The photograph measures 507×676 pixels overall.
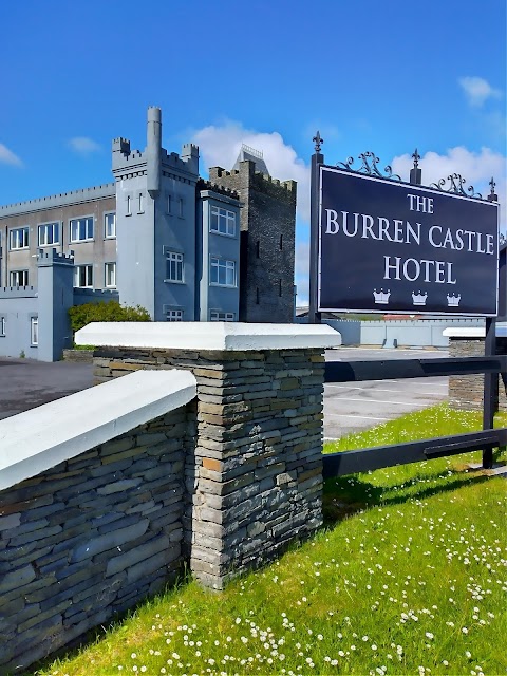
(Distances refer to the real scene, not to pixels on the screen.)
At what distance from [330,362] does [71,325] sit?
23.0 meters

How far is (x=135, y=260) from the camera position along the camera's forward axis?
29094 mm

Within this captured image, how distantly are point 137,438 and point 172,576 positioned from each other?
54.3 inches

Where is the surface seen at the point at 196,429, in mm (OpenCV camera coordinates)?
(-517, 837, 4543)

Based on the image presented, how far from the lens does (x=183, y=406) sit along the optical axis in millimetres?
4543

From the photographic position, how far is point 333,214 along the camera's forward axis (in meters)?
6.22

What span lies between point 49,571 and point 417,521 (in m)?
4.26

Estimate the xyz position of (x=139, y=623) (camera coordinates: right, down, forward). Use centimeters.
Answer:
(-88, 223, 387)

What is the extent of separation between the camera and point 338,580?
4562 mm

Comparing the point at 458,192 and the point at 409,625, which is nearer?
the point at 409,625

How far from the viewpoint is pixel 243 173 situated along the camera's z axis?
35750mm

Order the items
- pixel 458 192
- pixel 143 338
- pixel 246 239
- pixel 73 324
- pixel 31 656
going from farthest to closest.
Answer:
pixel 246 239
pixel 73 324
pixel 458 192
pixel 143 338
pixel 31 656

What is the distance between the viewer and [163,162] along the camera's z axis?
28531mm

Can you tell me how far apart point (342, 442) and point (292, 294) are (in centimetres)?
3071

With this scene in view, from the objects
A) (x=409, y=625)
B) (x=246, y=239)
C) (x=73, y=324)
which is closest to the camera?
(x=409, y=625)

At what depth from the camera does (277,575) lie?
4664 millimetres

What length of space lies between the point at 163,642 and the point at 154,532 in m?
0.91

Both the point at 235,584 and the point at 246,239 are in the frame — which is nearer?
the point at 235,584

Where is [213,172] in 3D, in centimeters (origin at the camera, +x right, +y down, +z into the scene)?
(-299, -1246, 3741)

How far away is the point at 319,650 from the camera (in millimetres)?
3609

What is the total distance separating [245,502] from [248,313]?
31.6 m

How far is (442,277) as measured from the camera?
7.41m

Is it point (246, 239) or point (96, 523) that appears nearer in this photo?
point (96, 523)
